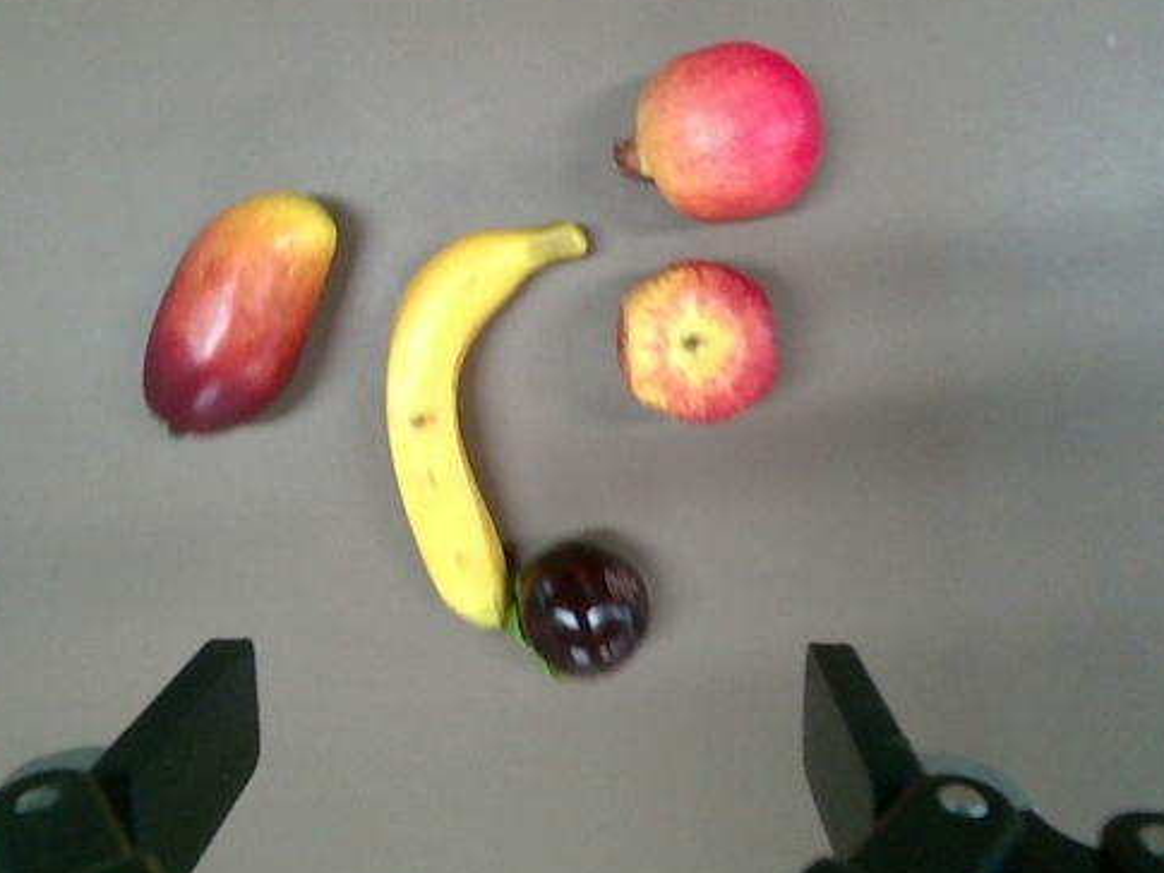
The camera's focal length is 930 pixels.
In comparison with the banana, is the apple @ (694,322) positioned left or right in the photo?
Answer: right
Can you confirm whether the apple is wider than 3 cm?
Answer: Yes
